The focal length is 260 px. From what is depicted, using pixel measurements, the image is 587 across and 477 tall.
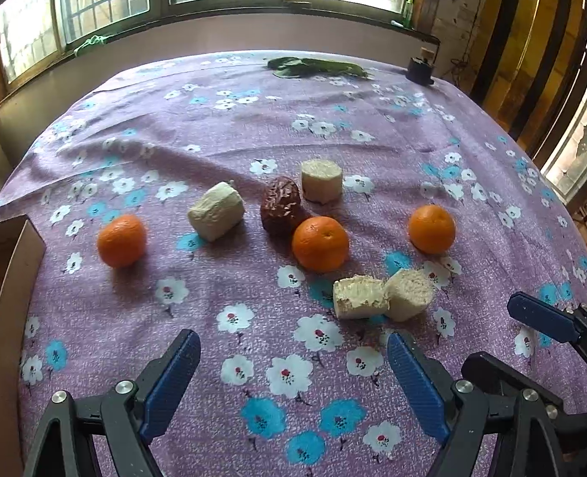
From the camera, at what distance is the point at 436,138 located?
283 mm

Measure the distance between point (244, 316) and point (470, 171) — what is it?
0.254m

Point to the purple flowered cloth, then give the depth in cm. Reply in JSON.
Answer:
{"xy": [253, 128], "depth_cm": 26.0}

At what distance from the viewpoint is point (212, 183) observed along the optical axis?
199mm

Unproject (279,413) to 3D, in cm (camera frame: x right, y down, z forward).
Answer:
(-0.7, 8.5, 10.6)

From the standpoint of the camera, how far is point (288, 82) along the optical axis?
0.366m

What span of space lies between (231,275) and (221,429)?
89 mm

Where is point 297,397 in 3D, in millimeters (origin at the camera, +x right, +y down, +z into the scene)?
(2, 79, 113)

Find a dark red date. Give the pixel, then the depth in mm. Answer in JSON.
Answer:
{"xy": [281, 204], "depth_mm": 160}

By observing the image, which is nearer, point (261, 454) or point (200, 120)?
point (261, 454)

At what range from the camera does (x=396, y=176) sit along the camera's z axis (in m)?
0.222

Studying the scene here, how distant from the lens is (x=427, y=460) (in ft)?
0.290

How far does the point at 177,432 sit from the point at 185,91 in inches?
16.59

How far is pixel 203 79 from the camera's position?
0.372m

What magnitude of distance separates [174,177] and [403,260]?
0.645 ft

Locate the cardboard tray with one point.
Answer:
(17, 271)

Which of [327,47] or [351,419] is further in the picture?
[327,47]

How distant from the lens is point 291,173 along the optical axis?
0.704ft

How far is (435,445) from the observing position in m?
0.094

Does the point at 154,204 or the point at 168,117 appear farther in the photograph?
the point at 168,117
